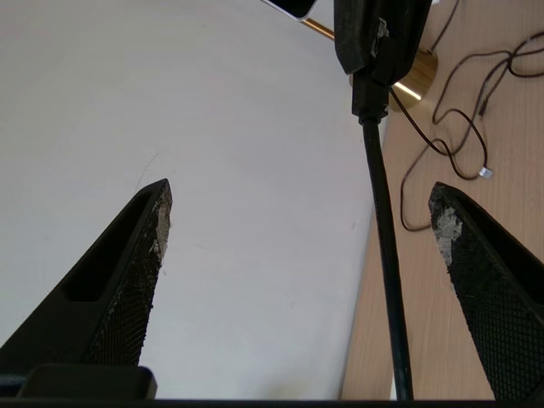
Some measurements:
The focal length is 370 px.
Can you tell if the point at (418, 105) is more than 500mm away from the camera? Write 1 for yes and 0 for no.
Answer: 1
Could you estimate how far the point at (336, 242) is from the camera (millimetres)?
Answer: Roughly 613mm.
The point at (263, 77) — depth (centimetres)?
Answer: Roughly 64.0cm.
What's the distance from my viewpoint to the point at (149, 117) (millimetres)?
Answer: Roughly 546mm.
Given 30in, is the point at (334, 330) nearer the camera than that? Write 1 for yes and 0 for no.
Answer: 1
